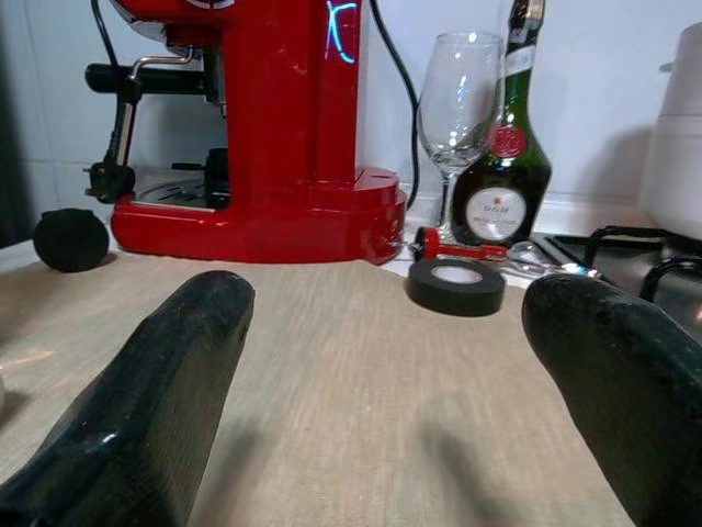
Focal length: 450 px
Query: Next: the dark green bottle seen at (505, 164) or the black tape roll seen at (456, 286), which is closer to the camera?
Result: black tape roll
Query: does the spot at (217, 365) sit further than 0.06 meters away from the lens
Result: yes
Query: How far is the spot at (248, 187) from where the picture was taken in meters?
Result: 0.348
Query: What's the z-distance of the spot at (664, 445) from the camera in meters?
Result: 0.063
